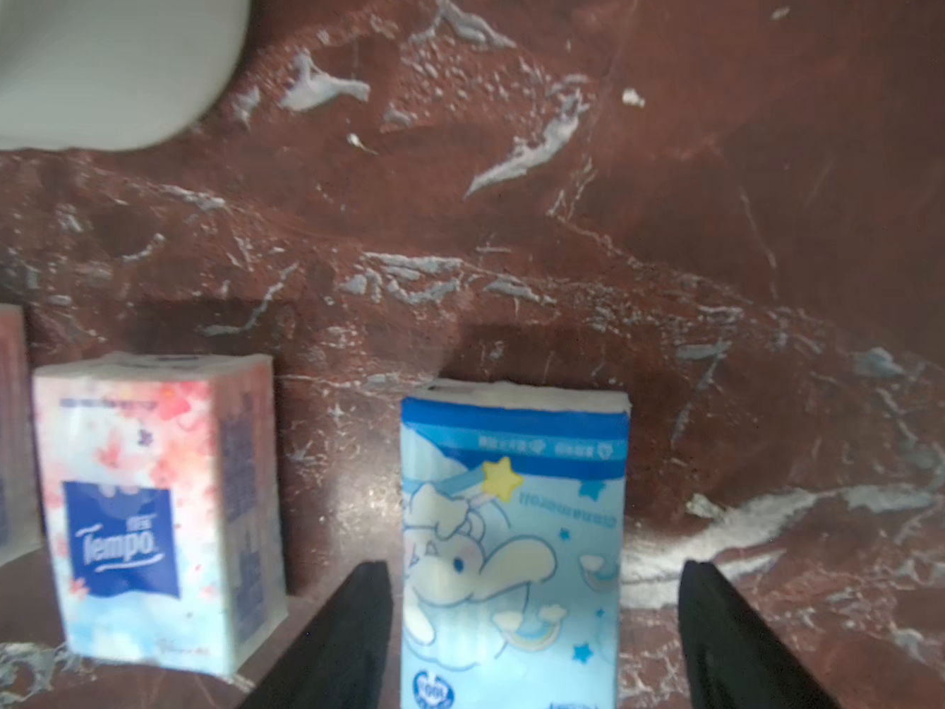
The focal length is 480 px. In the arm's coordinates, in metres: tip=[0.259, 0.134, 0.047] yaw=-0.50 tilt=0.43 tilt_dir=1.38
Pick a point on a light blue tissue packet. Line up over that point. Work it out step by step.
Light blue tissue packet: pixel (512, 478)
Where the gripper would land: (541, 555)
Offset right in the picture ~ -0.006 m
Offset up in the picture ~ 0.016 m
Picture right, in the arm's axes = (cos(yaw), sin(yaw)) = (cos(-0.50), sin(-0.50)) = (0.878, -0.479)
Picture up, in the arm's axes = (-sin(yaw), cos(yaw)) = (0.479, 0.878)
Move = offset right * picture right + offset up * picture up = -0.006 * (0.878, -0.479) + 0.016 * (0.479, 0.878) = (0.002, 0.017) m
New position = tip + move = (0.259, 0.134) + (0.002, 0.017) = (0.261, 0.151) m
Length of the move = sqrt(0.002**2 + 0.017**2) = 0.017 m
Lined up before moving (within 0.02 m)? 0.017 < 0.02, so yes
